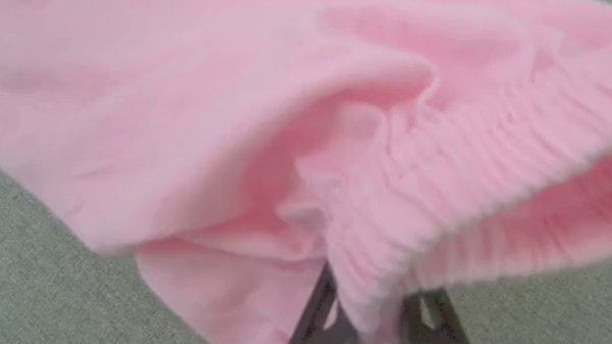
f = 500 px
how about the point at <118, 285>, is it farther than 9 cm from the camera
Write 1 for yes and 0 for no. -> 1
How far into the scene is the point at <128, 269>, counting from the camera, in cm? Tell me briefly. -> Roughly 21.1 cm from the viewpoint.
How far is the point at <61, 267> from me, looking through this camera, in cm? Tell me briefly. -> It's 21.7 cm away.
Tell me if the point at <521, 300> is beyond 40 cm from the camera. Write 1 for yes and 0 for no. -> 0
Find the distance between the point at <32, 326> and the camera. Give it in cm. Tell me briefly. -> Looks like 21.2 cm.
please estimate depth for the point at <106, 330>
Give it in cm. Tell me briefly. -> 20.4 cm from the camera.
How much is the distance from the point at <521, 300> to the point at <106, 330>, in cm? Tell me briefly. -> Around 16.1 cm, point to point.
